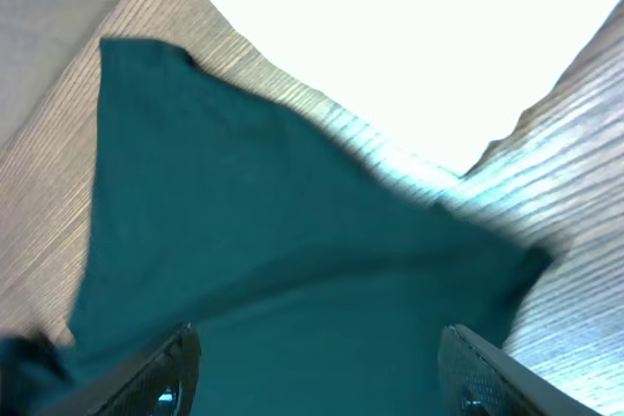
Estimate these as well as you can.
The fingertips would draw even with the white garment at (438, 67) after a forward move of 0.155 m.
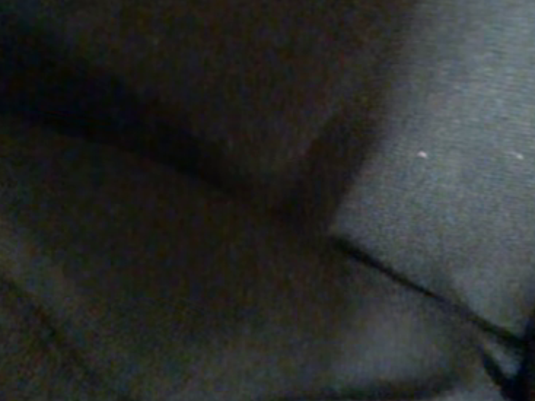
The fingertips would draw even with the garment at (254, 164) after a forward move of 0.005 m.
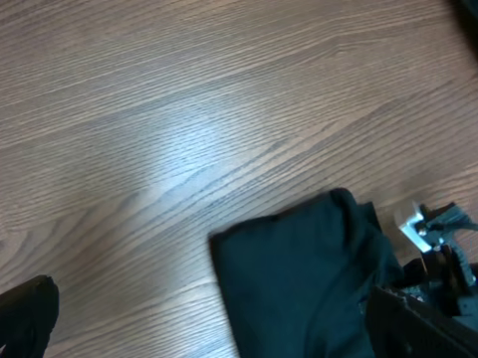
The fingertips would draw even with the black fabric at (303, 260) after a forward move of 0.238 m.
